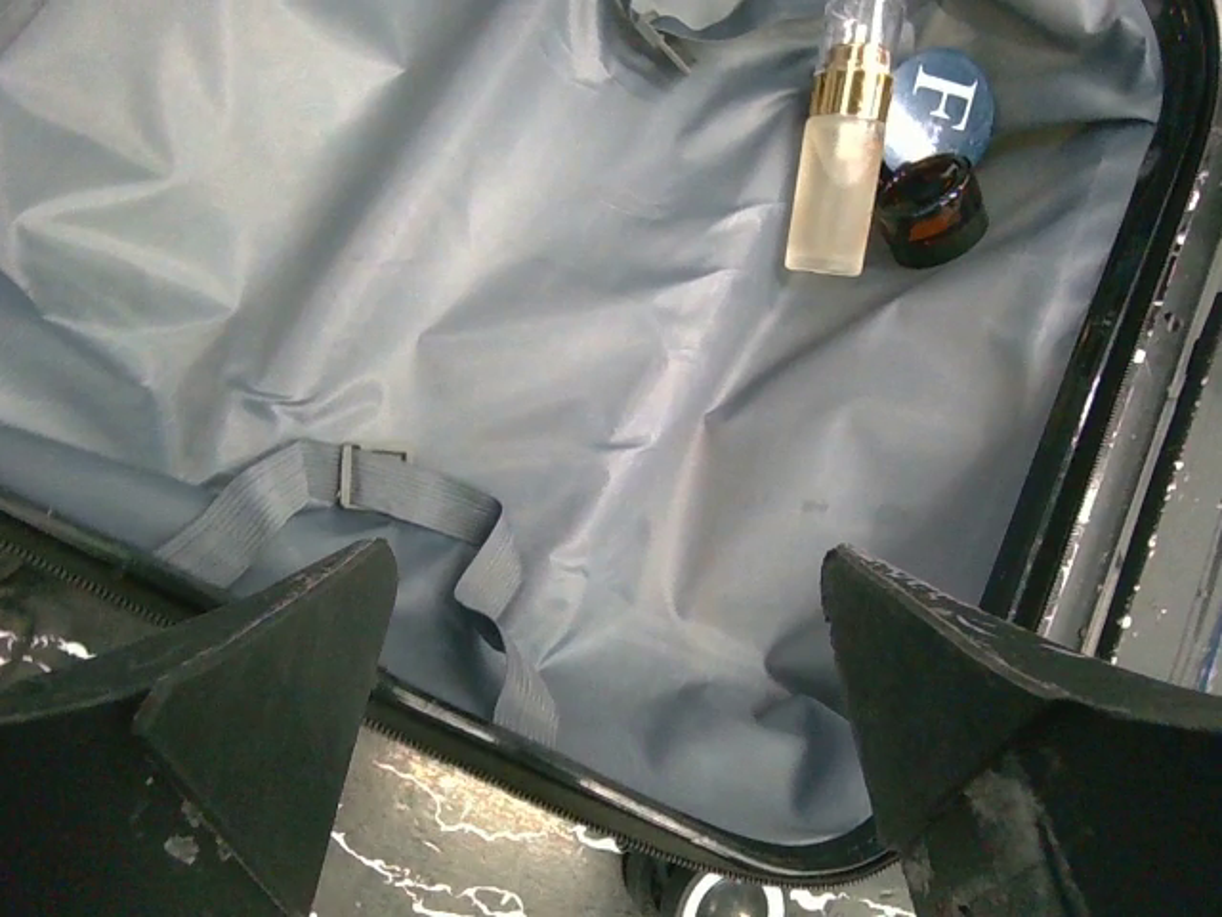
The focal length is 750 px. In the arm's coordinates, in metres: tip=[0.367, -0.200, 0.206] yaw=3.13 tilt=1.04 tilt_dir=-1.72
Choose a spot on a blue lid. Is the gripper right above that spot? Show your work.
Blue lid: at (944, 109)
Going straight down, the gripper lands at: (517, 572)
Gap right in the picture ~ 0.196 m
Gap up in the picture ~ 0.225 m
Picture right, in the arm's axes = (cos(yaw), sin(yaw)) = (cos(3.13), sin(3.13)) = (-1.000, 0.012)
Picture up, in the arm's axes = (-sin(yaw), cos(yaw)) = (-0.012, -1.000)
Move = gap right * picture right + gap up * picture up = 0.196 * (-1.000, 0.012) + 0.225 * (-0.012, -1.000) = (-0.199, -0.223) m
Target = tip + move = (0.367, -0.200) + (-0.199, -0.223) = (0.168, -0.423) m
Length of the move = sqrt((-0.199)**2 + (-0.223)**2) = 0.299 m
Lined up (within 0.02 m)? 0.299 >= 0.02, so no
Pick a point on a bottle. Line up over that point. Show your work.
Bottle: at (846, 125)
Going straight down, the gripper lands at: (517, 572)
Gap right in the picture ~ 0.138 m
Gap up in the picture ~ 0.203 m
Picture right, in the arm's axes = (cos(yaw), sin(yaw)) = (cos(3.13), sin(3.13)) = (-1.000, 0.012)
Picture up, in the arm's axes = (-sin(yaw), cos(yaw)) = (-0.012, -1.000)
Move = gap right * picture right + gap up * picture up = 0.138 * (-1.000, 0.012) + 0.203 * (-0.012, -1.000) = (-0.140, -0.201) m
Target = tip + move = (0.367, -0.200) + (-0.140, -0.201) = (0.227, -0.401) m
Length of the move = sqrt((-0.140)**2 + (-0.201)**2) = 0.245 m
Lined up to begin with (within 0.02 m)? 0.245 >= 0.02, so no
